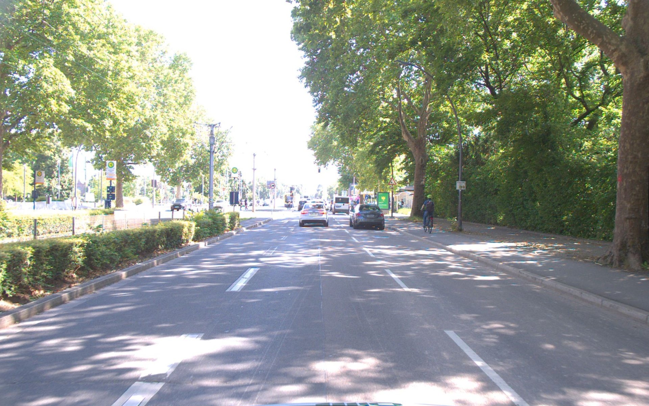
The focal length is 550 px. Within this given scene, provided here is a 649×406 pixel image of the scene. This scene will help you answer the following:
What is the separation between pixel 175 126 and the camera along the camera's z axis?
63.9m

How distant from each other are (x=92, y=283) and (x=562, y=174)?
63.2ft

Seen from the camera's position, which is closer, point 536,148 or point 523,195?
point 536,148

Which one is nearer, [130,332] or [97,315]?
[130,332]

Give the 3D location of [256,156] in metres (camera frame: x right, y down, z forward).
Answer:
(-9.46, -5.25, 69.95)

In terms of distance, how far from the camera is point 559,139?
2305 centimetres

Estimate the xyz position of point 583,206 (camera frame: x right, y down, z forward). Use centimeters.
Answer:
(1059, 28, 2277)

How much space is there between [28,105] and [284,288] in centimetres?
3242

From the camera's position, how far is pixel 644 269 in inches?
456

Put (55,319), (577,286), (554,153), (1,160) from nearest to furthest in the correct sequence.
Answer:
(55,319), (577,286), (554,153), (1,160)

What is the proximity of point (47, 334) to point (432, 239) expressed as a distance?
59.4 feet

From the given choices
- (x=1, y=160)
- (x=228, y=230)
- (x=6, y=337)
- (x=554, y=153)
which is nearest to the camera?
(x=6, y=337)

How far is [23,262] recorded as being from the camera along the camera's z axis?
8279 mm

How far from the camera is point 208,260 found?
14.9 metres

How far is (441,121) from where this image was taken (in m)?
43.4

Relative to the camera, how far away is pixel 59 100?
38.5 m

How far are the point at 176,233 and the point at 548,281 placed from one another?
1091cm

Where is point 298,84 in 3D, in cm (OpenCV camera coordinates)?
(-230, -822, 4075)

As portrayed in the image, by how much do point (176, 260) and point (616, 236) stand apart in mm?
11066

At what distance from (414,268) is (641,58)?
6766 mm

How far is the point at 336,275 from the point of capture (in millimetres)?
11370

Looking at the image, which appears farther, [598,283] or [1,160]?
[1,160]

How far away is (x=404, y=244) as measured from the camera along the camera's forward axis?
2120 cm
